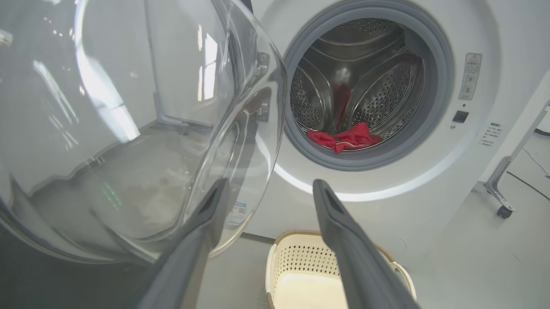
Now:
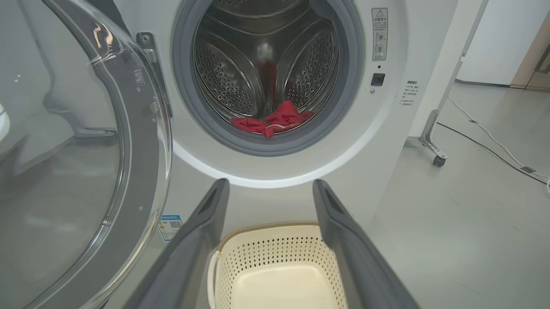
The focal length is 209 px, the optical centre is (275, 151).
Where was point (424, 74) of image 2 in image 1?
[509, 119]
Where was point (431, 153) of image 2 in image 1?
[496, 202]
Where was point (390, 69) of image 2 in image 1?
[475, 109]
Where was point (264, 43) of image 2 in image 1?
[344, 68]
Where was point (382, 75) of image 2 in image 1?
[466, 113]
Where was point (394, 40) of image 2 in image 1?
[483, 84]
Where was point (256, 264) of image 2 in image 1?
[300, 268]
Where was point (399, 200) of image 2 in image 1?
[454, 244]
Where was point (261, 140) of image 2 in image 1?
[332, 153]
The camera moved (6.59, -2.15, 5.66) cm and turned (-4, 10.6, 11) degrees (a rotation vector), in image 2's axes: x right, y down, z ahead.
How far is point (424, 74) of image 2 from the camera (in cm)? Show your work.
Match in image 1: (509, 119)
Lens distortion: too large to triangulate
Depth by eye ≈ 34.7 cm
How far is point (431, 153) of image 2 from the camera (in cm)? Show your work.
Match in image 1: (496, 202)
Lens distortion: too large to triangulate
Depth by eye ≈ 104.0 cm
